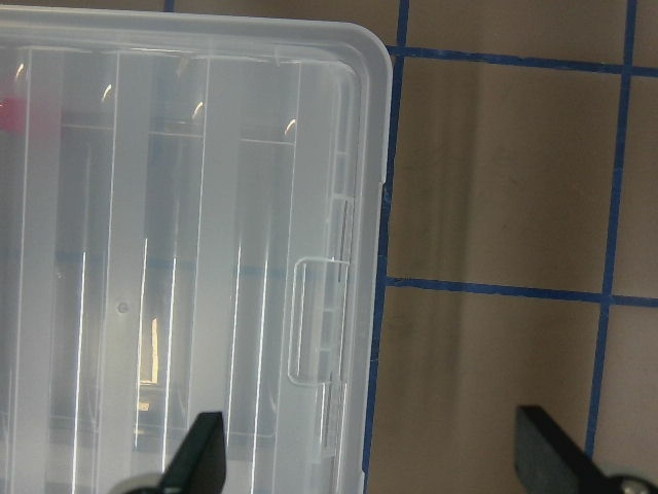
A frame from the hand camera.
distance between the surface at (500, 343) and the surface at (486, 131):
22 centimeters
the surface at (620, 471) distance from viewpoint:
51 centimeters
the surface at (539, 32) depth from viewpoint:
49 centimeters
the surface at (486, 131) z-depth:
49 centimeters
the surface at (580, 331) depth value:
50 centimeters
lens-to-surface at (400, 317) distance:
50 centimeters
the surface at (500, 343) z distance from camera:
50 centimeters
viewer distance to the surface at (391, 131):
49 centimeters
